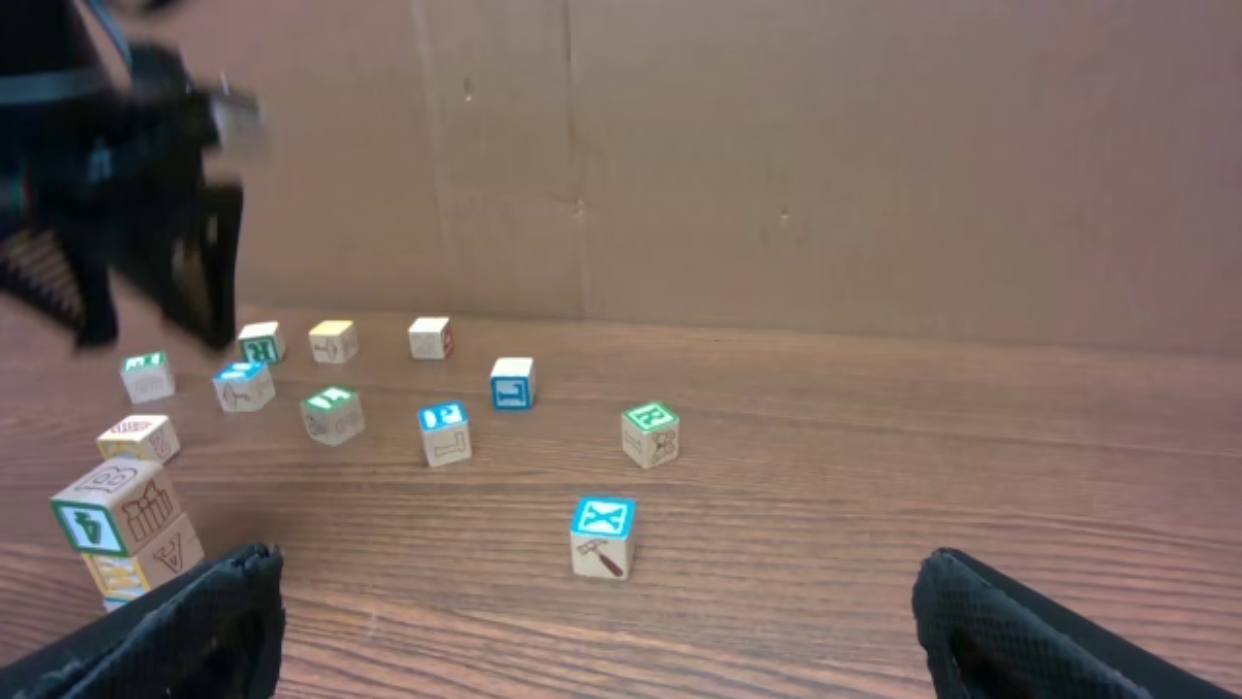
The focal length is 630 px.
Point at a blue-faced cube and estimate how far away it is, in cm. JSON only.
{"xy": [602, 527], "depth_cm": 32.5}
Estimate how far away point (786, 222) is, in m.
0.571
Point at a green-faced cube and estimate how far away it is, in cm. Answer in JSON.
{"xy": [334, 420], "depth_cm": 45.3}
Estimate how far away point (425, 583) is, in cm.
33.6
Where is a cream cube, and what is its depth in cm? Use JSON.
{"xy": [334, 336], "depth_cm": 56.4}
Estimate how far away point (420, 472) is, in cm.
42.4
